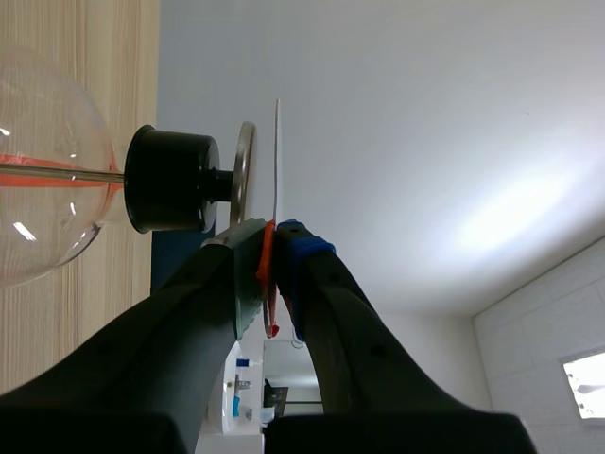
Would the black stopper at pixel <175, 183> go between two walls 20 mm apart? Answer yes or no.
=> No.
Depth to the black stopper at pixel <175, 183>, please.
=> 4.8 in.
